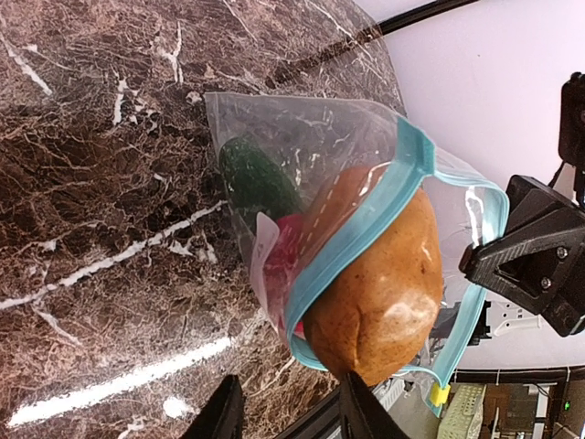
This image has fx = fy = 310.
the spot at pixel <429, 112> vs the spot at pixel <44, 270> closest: spot at pixel <44, 270>
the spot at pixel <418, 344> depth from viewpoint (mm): 96
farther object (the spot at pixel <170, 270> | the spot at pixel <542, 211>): spot at pixel <170, 270>
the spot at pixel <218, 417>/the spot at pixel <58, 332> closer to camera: spot at pixel <218, 417>
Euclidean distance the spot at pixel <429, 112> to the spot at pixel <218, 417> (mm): 853
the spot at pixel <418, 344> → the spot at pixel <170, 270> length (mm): 177
